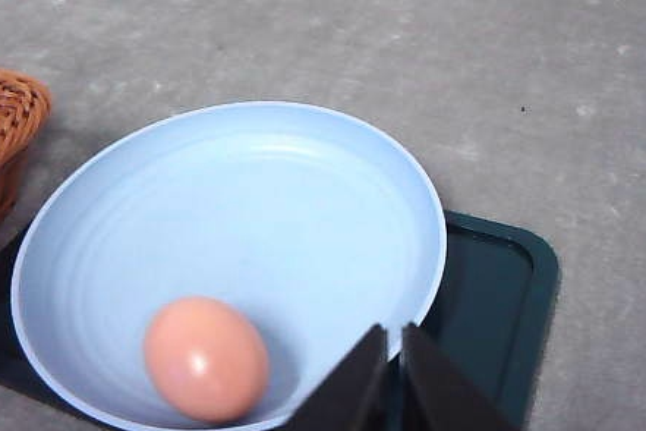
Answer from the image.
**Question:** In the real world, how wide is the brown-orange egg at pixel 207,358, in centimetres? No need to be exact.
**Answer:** 5

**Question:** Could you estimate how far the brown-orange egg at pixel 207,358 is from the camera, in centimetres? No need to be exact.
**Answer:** 25

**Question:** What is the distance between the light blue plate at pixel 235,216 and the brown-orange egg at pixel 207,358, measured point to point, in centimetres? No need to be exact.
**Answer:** 11

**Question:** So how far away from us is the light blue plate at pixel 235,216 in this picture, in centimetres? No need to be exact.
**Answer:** 36

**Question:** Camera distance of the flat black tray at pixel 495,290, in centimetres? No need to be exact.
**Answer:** 33

